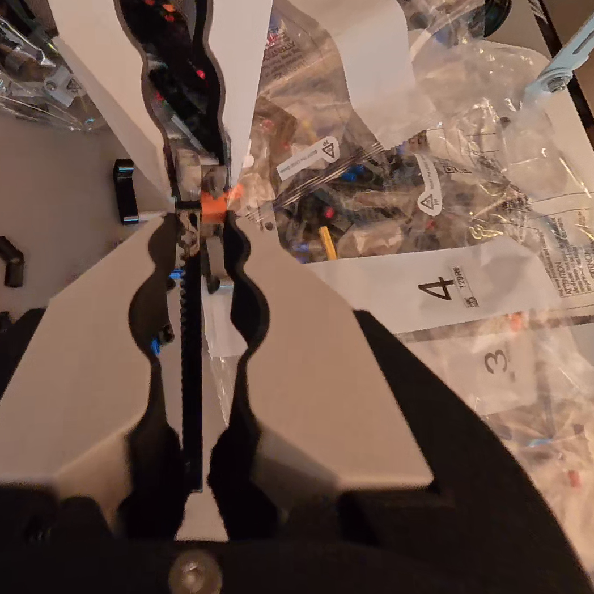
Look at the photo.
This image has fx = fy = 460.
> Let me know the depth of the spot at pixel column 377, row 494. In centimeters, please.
Around 6.8 cm
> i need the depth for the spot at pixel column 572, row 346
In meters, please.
Around 0.266 m
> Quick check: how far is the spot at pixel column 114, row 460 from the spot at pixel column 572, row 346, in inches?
Around 10.1 in
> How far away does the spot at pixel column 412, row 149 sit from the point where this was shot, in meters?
Around 0.263 m
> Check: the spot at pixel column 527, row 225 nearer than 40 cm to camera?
Yes
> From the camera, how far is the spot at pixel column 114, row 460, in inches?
Around 2.6 in
